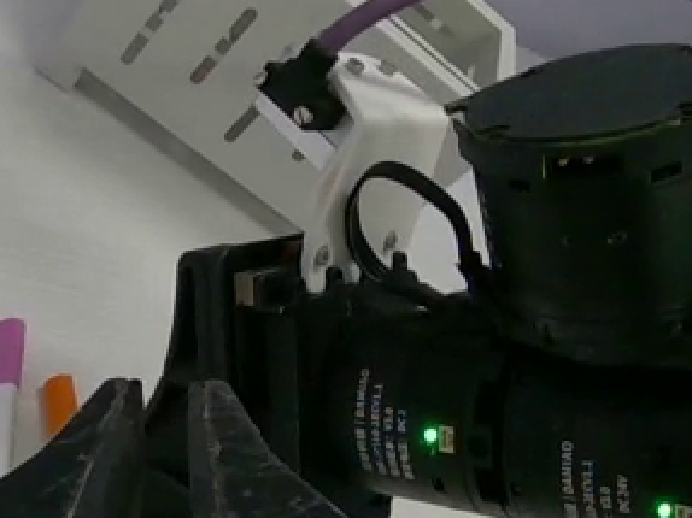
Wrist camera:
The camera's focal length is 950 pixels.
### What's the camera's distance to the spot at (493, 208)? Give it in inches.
8.3 inches

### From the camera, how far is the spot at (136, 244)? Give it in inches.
17.0 inches

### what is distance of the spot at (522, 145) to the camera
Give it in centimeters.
19.6 centimeters

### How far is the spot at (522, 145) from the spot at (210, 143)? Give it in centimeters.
28.8 centimeters

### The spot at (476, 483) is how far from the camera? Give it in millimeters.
242 millimeters

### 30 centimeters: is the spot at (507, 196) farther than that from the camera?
no

